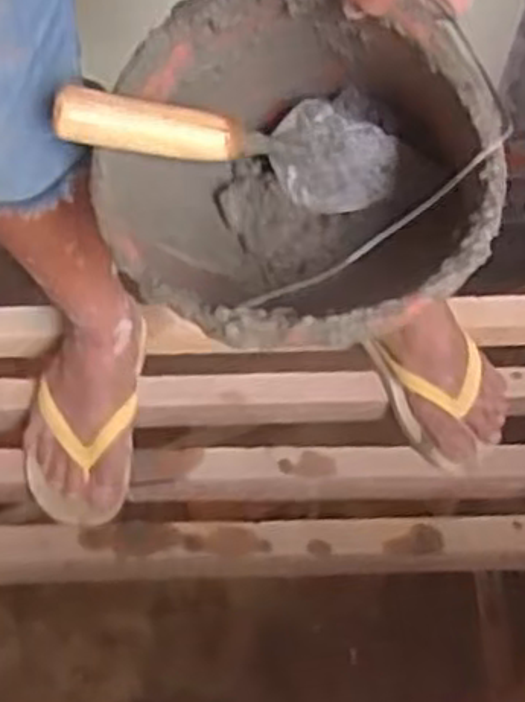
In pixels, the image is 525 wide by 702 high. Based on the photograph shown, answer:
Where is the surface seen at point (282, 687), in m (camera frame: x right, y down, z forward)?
(0.038, 0.655, 1.998)

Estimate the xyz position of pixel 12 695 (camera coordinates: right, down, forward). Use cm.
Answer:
(-47.7, 65.6, 194.6)

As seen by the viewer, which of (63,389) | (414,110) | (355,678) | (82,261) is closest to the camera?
(414,110)

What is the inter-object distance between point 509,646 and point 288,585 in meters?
0.560

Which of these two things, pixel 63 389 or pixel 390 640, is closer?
pixel 63 389

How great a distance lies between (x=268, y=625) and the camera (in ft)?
6.760

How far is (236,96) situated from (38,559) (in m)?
0.481

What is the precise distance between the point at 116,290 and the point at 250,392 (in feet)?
0.620

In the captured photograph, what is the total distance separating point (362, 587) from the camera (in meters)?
2.072

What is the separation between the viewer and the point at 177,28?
2.126 feet

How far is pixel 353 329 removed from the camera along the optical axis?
57.8 centimetres

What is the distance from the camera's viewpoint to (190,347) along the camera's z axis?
3.524 feet

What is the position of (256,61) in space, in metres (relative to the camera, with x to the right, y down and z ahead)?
(-0.004, -0.197, 0.687)

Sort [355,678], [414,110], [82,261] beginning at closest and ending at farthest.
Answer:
[414,110] < [82,261] < [355,678]

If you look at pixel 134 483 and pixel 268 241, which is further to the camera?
pixel 134 483

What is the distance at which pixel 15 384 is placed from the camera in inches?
40.75

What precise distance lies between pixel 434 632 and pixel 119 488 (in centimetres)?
122.3

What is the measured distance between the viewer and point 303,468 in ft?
3.286

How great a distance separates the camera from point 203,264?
2.265 feet

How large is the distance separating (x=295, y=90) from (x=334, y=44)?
0.198ft

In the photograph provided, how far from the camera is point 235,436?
4.805ft

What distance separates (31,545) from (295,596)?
1226mm

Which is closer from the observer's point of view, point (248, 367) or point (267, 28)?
point (267, 28)
